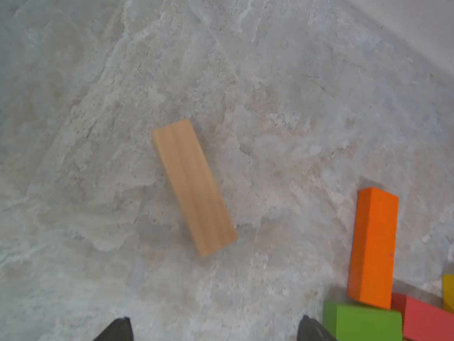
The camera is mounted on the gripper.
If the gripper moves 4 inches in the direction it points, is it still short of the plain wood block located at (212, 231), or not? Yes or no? No
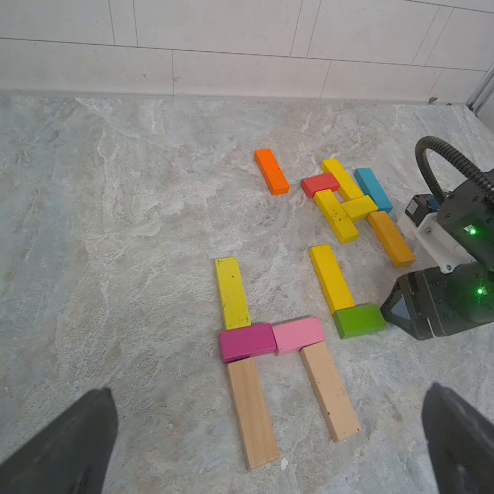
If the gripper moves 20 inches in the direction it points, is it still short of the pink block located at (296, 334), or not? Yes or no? No
